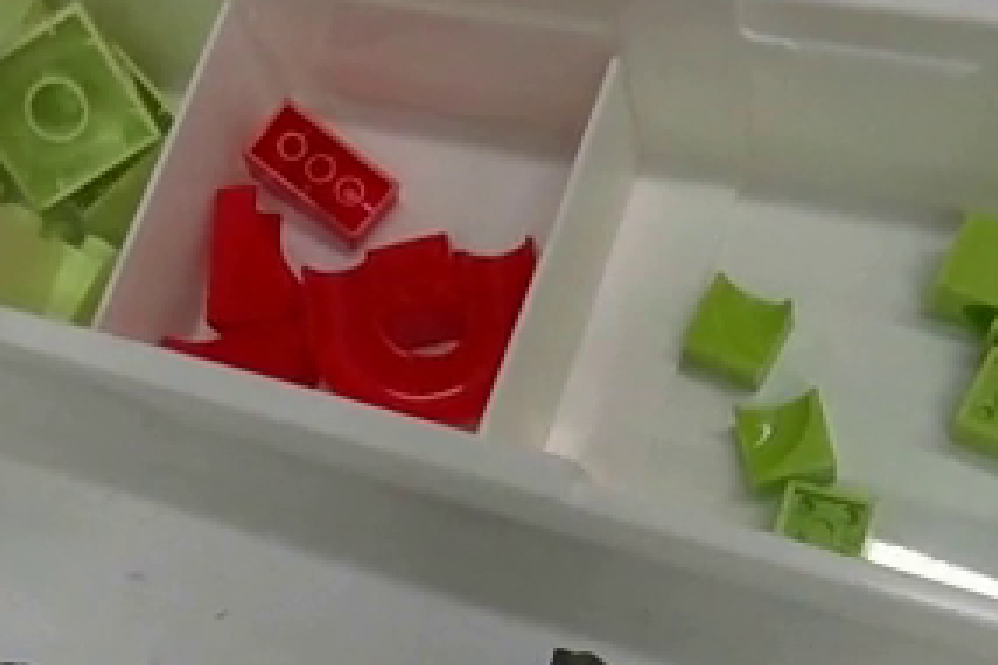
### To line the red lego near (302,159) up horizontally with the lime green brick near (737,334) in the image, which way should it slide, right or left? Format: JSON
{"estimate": "right"}

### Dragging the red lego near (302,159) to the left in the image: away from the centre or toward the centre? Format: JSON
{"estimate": "away from the centre"}

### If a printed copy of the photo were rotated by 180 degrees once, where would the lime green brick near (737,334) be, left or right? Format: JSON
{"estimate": "left"}

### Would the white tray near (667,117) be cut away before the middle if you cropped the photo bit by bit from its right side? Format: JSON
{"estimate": "yes"}

